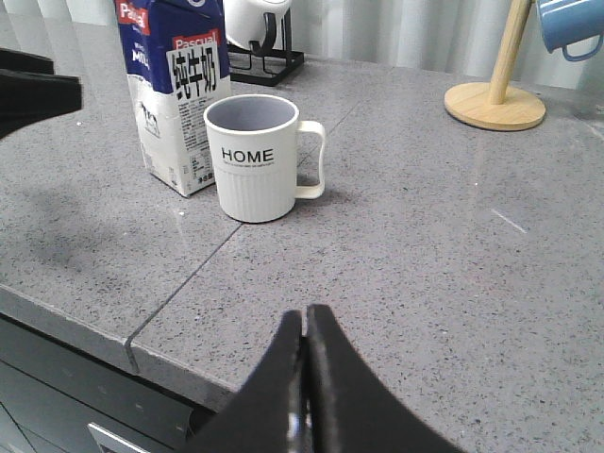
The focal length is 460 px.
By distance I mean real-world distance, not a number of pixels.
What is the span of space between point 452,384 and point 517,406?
0.039 m

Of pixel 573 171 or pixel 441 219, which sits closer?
pixel 441 219

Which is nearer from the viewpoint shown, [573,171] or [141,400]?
[141,400]

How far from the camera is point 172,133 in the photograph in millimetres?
420

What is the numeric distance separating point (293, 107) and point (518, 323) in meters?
0.249

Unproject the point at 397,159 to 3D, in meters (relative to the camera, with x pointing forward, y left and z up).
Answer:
(0.528, -0.112, 0.063)

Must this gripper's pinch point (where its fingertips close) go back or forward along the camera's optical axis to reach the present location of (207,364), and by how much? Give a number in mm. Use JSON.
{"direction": "forward", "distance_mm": 196}

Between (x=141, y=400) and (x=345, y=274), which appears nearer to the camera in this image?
(x=345, y=274)

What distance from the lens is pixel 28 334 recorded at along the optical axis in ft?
1.386

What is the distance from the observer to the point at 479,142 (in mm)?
556

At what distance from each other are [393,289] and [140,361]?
0.195 meters

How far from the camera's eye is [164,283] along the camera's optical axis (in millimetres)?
374

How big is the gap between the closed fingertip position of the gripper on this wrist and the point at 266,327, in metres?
0.226

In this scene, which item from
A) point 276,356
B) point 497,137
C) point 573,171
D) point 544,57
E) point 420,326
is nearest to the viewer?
point 276,356

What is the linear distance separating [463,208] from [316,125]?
16.6cm

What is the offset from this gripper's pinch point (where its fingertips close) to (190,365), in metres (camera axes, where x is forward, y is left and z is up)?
(0.195, 0.076, -0.068)

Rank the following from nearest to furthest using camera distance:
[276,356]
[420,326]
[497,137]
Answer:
1. [276,356]
2. [420,326]
3. [497,137]

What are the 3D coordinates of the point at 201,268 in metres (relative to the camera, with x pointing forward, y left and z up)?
(0.387, 0.081, -0.044)

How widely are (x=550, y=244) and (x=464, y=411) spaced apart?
0.194 metres

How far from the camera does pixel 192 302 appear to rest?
35.7cm

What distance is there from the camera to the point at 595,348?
1.048 feet

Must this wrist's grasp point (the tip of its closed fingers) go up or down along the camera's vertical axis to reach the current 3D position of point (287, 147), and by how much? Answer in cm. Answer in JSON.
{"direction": "up", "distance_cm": 9.0}

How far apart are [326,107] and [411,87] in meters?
0.147

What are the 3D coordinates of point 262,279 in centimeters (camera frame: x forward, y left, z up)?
(37.6, 2.9, -5.2)

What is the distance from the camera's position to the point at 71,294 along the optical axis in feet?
1.199

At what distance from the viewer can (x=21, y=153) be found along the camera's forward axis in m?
0.548

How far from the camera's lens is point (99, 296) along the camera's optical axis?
36.3 centimetres
